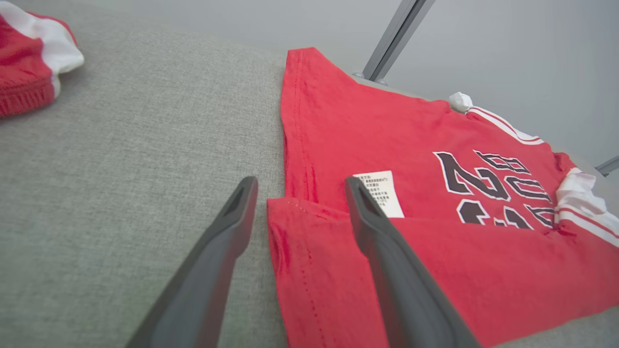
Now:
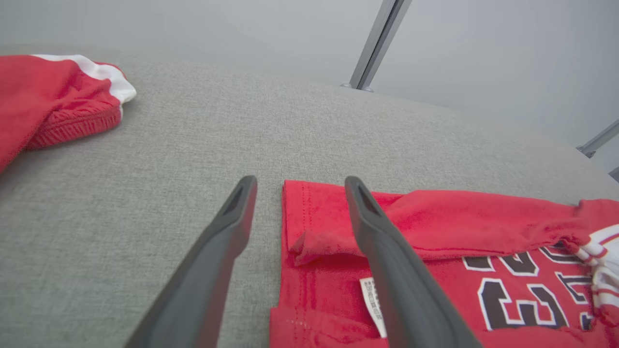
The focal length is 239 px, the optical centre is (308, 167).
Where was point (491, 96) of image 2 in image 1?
[513, 105]
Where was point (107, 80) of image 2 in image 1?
[39, 40]
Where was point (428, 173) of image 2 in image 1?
hidden
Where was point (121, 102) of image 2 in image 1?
[54, 73]
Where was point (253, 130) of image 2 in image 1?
[237, 126]
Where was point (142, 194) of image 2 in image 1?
[58, 213]
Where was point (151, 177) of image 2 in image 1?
[76, 187]
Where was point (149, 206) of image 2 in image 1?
[63, 234]
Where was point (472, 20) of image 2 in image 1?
[508, 17]
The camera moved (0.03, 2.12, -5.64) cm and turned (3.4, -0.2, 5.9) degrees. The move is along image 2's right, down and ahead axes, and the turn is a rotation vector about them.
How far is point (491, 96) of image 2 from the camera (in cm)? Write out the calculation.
Same point in image 1: (513, 105)
Lens distortion: too large to triangulate
Estimated depth ≈ 74.2 cm
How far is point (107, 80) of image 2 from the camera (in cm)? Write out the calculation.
Same point in image 1: (39, 40)
Lens distortion: too large to triangulate
Estimated depth ≈ 19.3 cm
